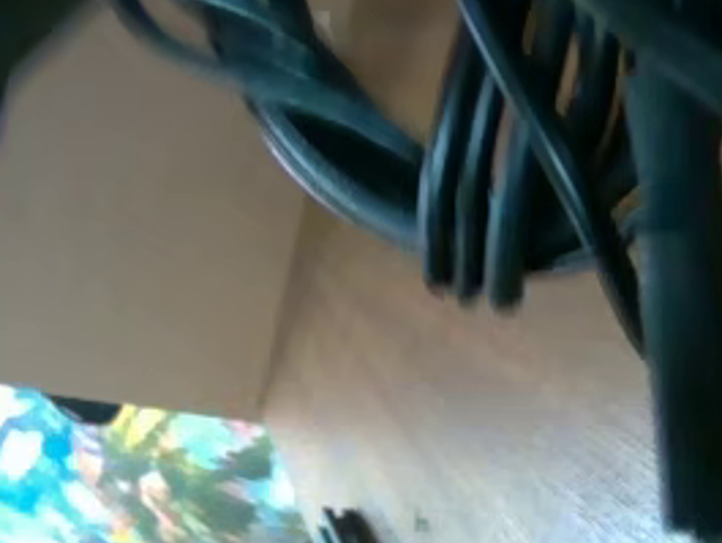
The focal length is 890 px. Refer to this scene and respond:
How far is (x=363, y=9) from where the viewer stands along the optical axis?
81.3 cm

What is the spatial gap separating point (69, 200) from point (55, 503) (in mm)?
1662

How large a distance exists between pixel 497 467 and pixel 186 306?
0.539 meters

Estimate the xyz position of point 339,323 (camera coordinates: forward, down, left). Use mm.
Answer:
(691, 41, 16)

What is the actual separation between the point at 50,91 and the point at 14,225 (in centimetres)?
12.3

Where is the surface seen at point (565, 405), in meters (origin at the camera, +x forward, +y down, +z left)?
(0.355, 0.055, -0.084)

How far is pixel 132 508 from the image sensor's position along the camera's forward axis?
7.762 feet

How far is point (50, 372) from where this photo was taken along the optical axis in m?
0.866

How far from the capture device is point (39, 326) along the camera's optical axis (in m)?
0.855

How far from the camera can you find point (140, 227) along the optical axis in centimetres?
85.6

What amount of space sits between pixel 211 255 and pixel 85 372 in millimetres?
166

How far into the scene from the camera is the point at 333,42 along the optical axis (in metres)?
0.877

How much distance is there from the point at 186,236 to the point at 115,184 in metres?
0.078

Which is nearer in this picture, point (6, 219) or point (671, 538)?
point (671, 538)

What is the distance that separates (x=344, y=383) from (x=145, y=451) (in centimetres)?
179.4

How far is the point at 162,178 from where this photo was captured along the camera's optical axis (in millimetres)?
851

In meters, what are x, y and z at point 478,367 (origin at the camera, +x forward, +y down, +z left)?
(0.439, 0.048, -0.059)

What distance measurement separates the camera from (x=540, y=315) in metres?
0.391

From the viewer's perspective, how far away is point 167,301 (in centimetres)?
87.6
